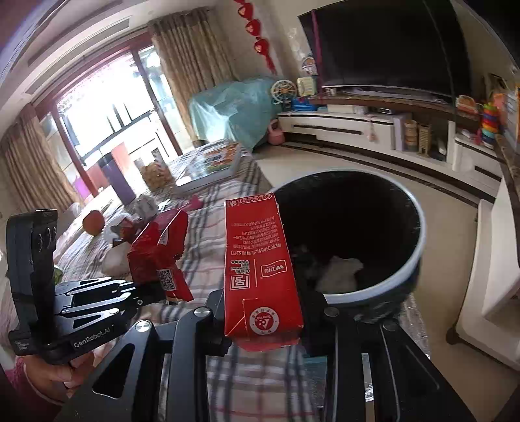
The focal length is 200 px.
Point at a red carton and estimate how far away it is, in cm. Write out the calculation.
Location: (260, 259)
Edges: (224, 278), (292, 267)
Span in the image = √((292 - 224)² + (278 - 267)²) = 69 px
True span ≈ 3.1 cm
Depth = focal length × true span / span in the image = 200 × 3.1 / 69 = 9.0 cm
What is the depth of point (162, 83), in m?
2.05
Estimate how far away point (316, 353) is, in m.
0.07
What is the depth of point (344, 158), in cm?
133.9
